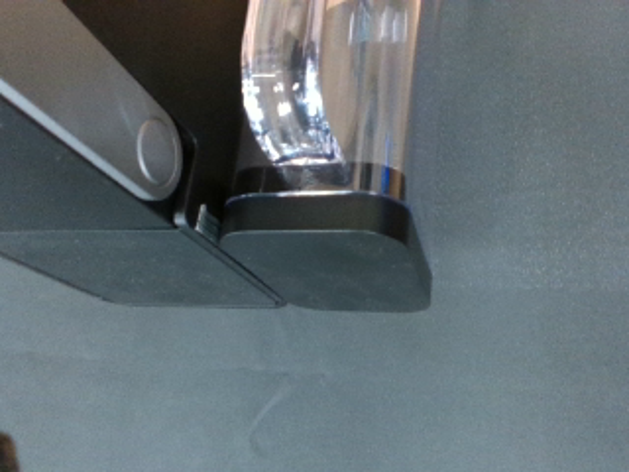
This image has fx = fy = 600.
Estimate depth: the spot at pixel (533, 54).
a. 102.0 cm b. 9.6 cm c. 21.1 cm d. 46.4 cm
d.
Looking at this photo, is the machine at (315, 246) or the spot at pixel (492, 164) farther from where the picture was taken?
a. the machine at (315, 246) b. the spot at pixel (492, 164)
b.
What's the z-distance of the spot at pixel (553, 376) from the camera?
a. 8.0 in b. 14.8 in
b.
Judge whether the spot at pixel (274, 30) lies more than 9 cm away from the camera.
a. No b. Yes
b.
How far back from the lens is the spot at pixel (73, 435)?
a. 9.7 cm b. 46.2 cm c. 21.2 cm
b.
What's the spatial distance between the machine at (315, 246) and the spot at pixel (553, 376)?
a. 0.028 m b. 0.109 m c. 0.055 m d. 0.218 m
d.
